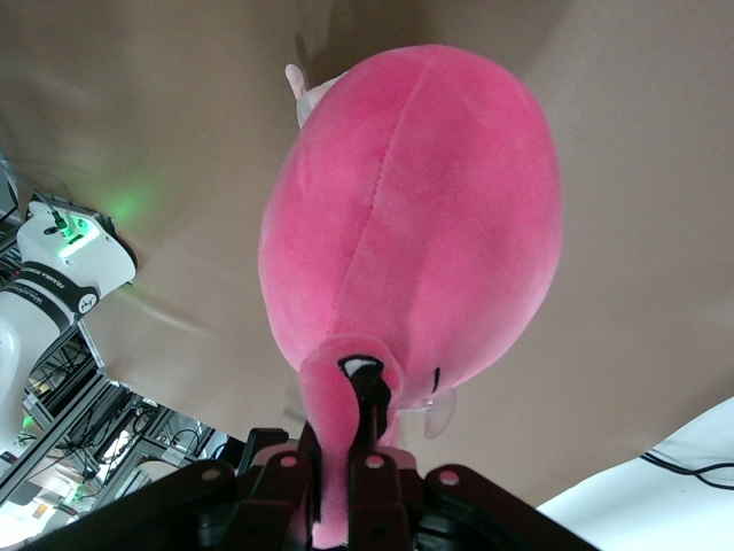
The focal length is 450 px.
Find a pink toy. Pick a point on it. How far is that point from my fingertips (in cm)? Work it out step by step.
Where the fingertips would meet: at (342, 448), depth ≈ 16.4 cm
Pink toy: at (411, 238), depth ≈ 16.9 cm
Ahead = object depth - fingertip depth = 16.9 - 16.4 = 0.5 cm
Right of the fingertips ≈ 2.6 cm
Down from the fingertips ≈ -7.8 cm
Total distance = sqrt(ahead^2 + right^2 + down^2) = sqrt(0.5^2 + 2.6^2 + (-7.8)^2) = 8.2 cm
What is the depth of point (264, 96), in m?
0.500
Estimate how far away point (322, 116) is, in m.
0.188
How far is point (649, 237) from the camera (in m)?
0.456
